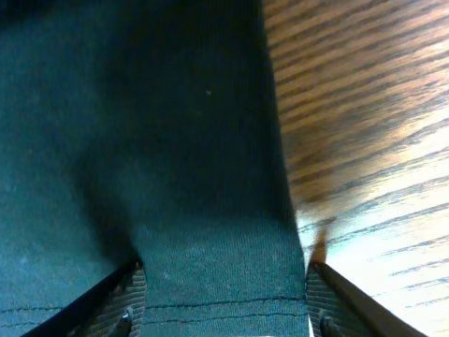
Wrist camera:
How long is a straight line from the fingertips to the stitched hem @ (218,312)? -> 0.011 m
